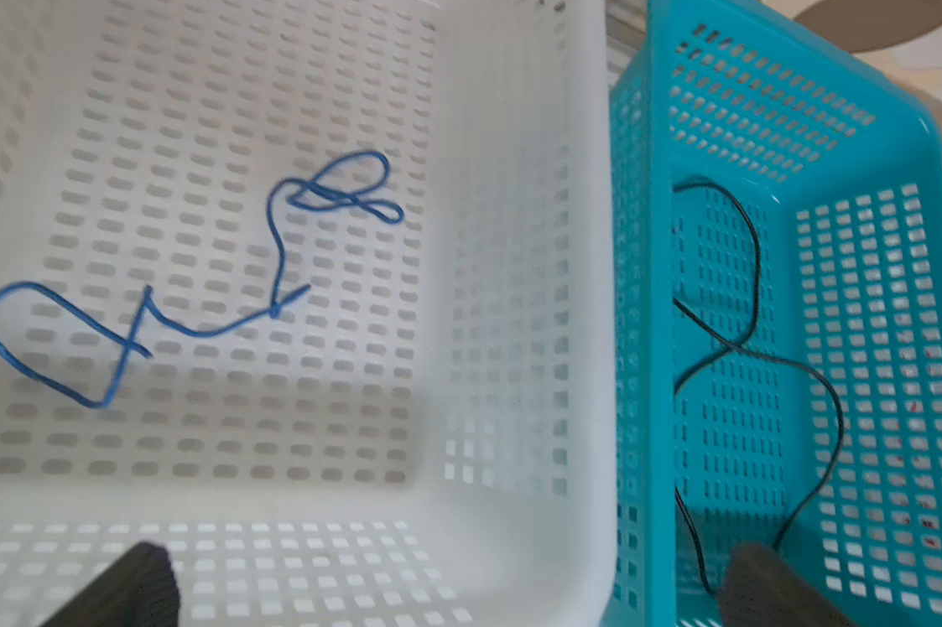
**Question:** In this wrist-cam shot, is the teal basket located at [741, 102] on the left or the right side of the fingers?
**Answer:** right

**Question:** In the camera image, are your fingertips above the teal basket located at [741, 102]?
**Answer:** no

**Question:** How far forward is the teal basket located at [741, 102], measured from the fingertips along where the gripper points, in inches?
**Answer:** 12 in

